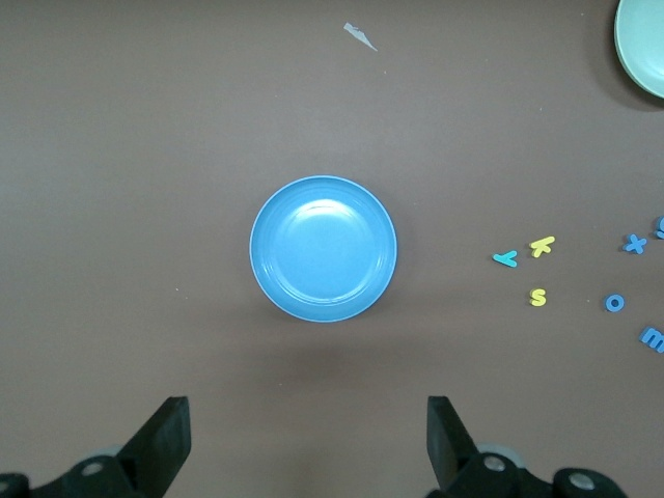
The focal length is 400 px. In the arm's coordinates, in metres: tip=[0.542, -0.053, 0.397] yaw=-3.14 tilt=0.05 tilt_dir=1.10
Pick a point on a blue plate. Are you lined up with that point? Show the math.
Blue plate: pixel (322, 249)
Spot straight below the gripper: (334, 260)
Gap right in the image: about -0.017 m
Gap up in the image: about 0.015 m
Image right, in the arm's axes = (cos(yaw), sin(yaw)) = (cos(-3.14), sin(-3.14)) = (-1.000, -0.002)
Image up, in the arm's axes = (-sin(yaw), cos(yaw)) = (0.002, -1.000)
Move = gap right * image right + gap up * image up = -0.017 * (-1.000, -0.002) + 0.015 * (0.002, -1.000) = (0.017, -0.015) m
Target = tip + move = (0.542, -0.053) + (0.017, -0.015) = (0.559, -0.068) m
Distance to move = sqrt(0.017^2 + (-0.015)^2) = 0.023 m
Lined up (within 0.02 m)? 0.023 >= 0.02, so no
